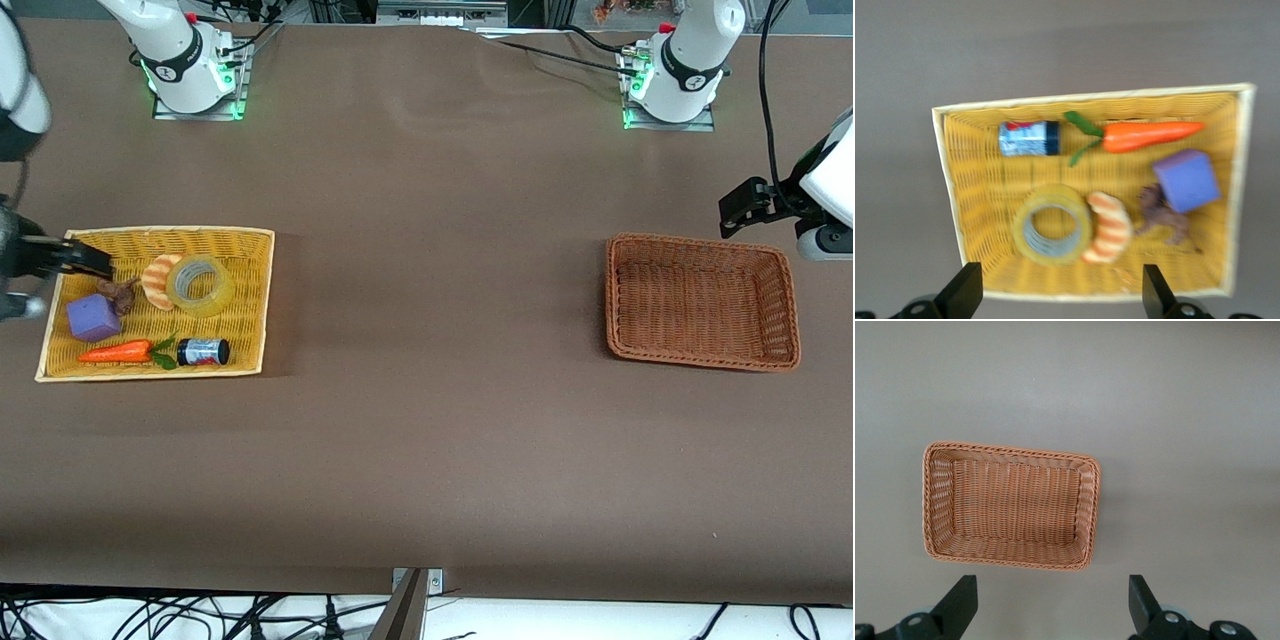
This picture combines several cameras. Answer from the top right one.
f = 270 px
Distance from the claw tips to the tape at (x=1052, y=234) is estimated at 28.8 cm.
